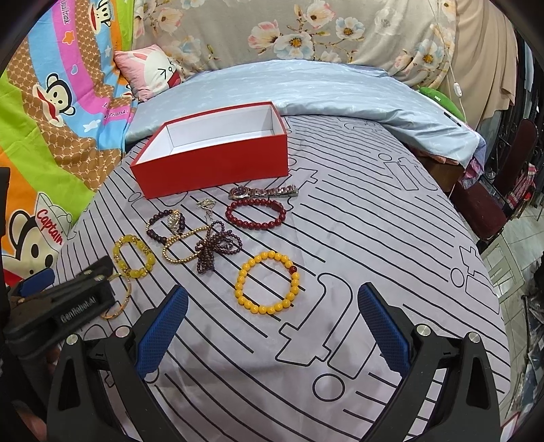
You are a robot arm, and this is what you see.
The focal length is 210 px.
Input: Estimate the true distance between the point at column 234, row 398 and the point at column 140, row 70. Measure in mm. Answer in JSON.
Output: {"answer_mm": 1186}
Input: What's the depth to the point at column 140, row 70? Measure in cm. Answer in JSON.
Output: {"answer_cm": 63.2}
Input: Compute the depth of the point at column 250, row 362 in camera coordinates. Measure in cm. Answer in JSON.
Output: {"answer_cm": 14.6}
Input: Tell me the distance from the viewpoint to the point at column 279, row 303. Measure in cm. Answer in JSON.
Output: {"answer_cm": 17.8}
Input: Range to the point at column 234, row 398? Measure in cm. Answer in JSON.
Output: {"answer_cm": 12.5}
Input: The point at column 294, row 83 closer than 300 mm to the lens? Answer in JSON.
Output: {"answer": false}
